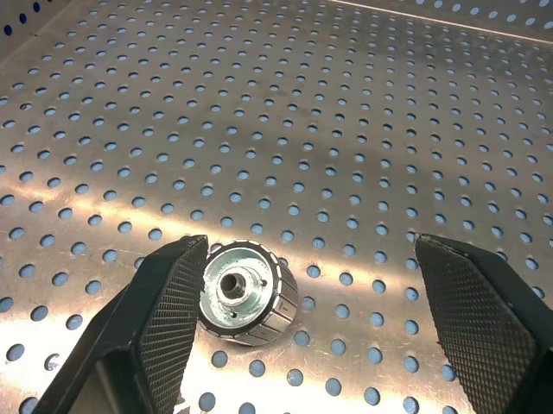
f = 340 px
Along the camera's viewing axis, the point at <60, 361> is 14 centimetres out.
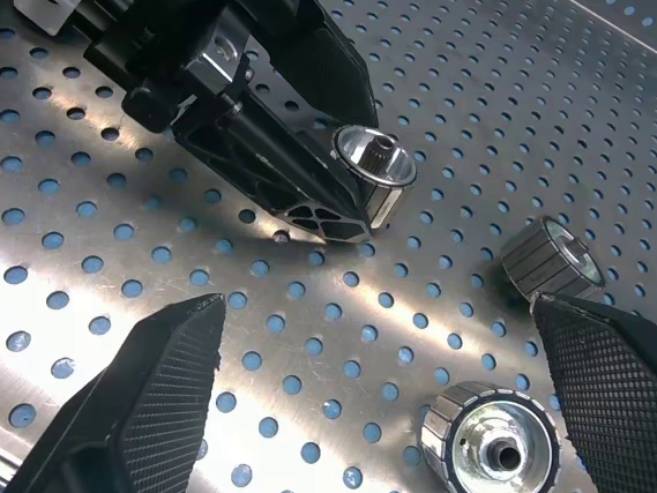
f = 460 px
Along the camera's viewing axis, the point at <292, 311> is 17 centimetres out.
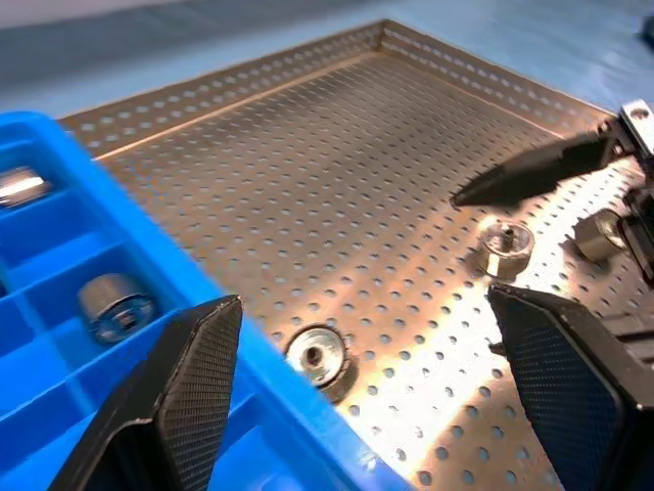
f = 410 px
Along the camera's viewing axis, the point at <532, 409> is 9 centimetres out.
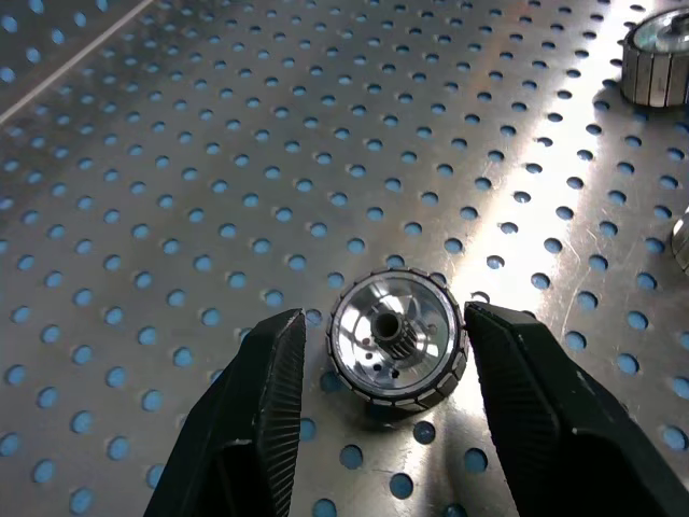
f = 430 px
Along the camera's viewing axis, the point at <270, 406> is 7 centimetres out.
